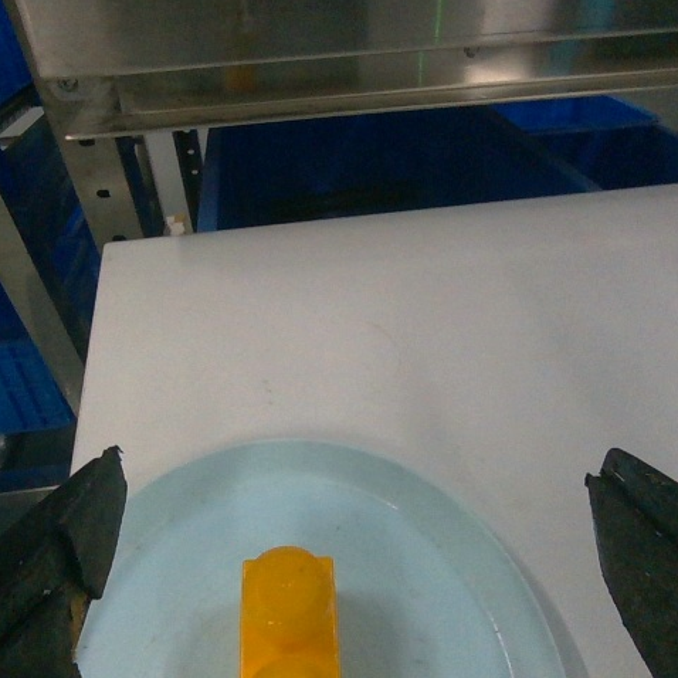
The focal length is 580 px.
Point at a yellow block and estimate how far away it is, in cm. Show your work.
Pixel: (285, 614)
Edges: (241, 612), (336, 612)
Size in pixels = 336 - 241 = 95 px
Actual size ≈ 3.0 cm
Distance from the camera = focal length × actual size / size in pixels = 580 × 3.0 / 95 = 18.3 cm
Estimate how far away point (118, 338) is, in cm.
32.3
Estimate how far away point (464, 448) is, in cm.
26.5
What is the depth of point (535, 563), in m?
0.226
